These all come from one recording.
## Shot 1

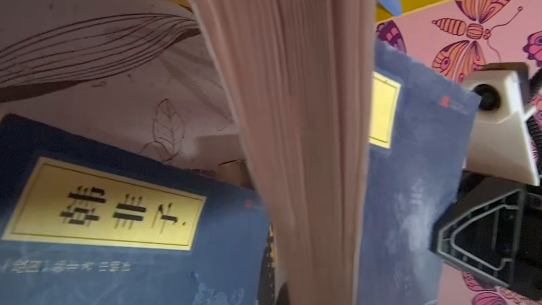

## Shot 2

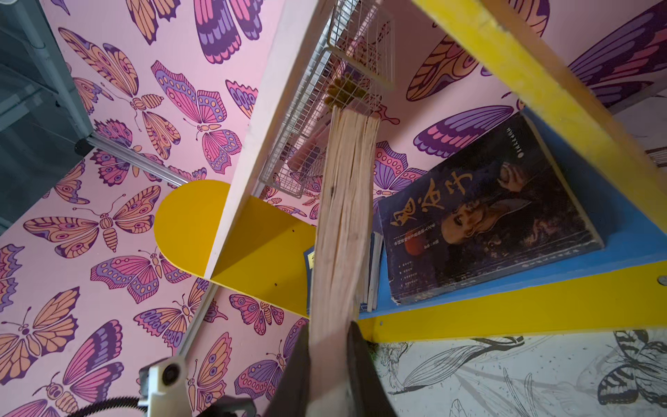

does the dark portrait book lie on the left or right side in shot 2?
right

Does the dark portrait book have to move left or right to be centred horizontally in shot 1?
right

